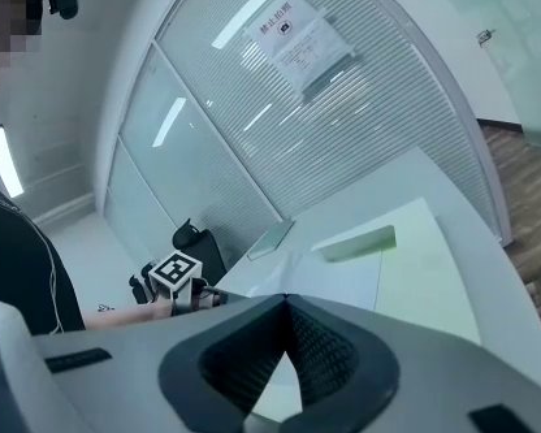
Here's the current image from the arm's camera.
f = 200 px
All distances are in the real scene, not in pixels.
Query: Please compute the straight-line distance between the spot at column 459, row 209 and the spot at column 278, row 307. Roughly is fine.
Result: ~0.36 m
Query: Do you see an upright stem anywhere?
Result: no
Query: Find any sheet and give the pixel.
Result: column 332, row 281
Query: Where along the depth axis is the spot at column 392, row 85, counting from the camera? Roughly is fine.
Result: ~0.65 m
